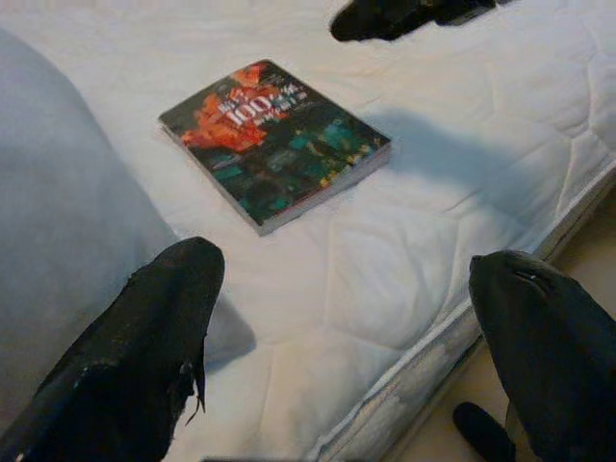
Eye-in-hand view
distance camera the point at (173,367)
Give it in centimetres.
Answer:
The depth of the point at (173,367) is 7.2 cm.
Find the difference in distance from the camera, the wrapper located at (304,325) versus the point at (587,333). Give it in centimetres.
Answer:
No wrapper in view, so I can't say.
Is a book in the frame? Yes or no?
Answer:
Yes
